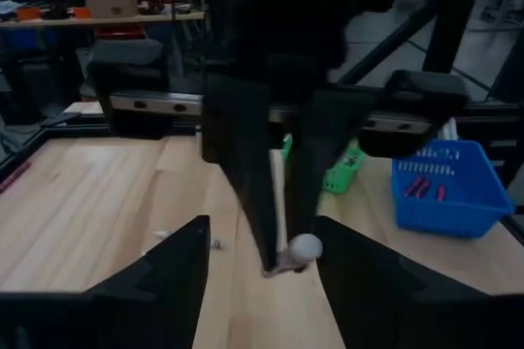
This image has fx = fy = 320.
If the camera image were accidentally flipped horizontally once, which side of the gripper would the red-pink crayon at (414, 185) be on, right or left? left
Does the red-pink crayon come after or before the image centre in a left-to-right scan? after
